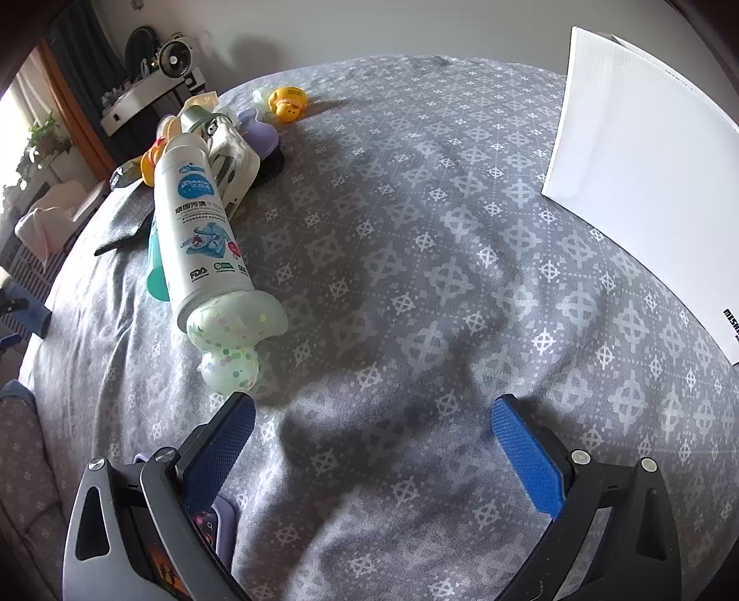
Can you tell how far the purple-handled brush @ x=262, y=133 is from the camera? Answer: 180 millimetres
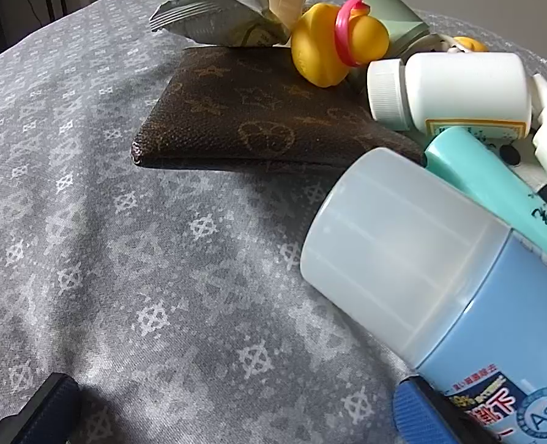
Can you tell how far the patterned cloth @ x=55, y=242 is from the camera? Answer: 147 millimetres
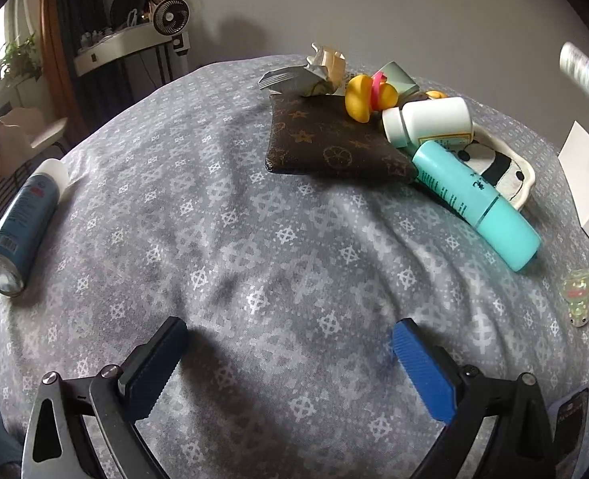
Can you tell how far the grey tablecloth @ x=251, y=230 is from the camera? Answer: 122 millimetres
